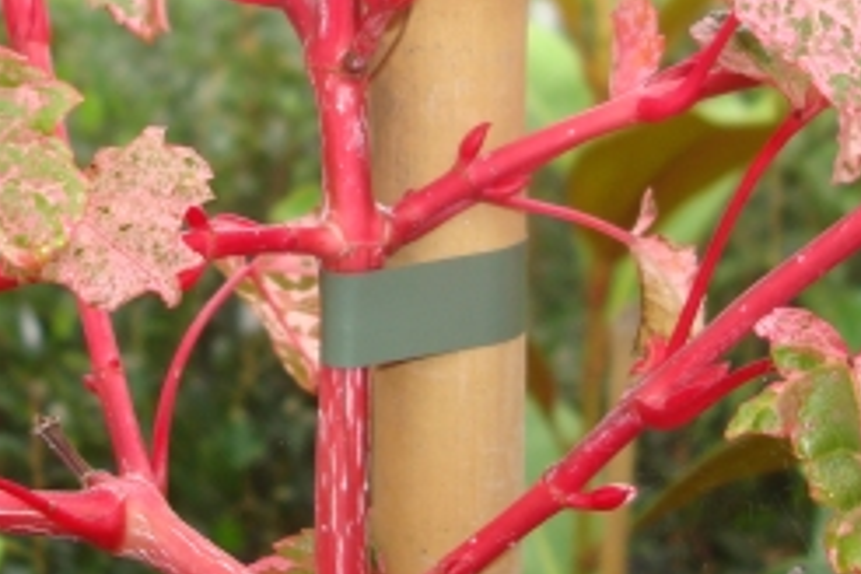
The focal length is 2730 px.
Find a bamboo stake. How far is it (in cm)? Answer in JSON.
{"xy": [456, 57], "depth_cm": 32.5}
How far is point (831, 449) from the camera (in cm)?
26.5
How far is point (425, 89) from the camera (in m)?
0.326
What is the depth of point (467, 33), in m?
0.325
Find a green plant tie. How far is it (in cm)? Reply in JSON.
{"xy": [425, 309], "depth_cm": 31.6}
